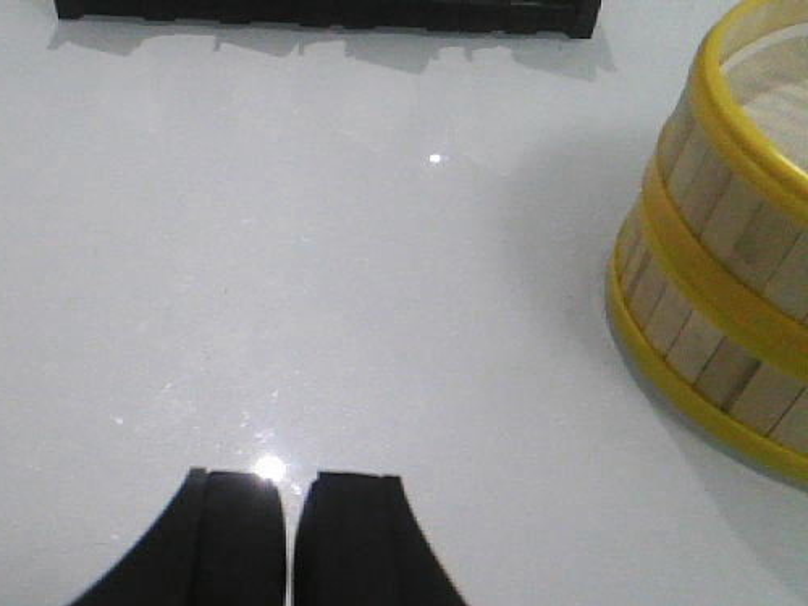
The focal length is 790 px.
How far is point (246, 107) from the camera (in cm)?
53.4
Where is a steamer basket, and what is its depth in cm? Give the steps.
Position in the image: (708, 265)
Edge pixels: (707, 34), (707, 430)
Size in pixels = 430 - 34 = 396 px
Actual size ~ 17.5 cm
Depth = focal length * actual size / size in pixels = 790 * 17.5 / 396 = 34.9 cm
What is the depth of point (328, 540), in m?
0.096
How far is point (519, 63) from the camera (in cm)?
57.0
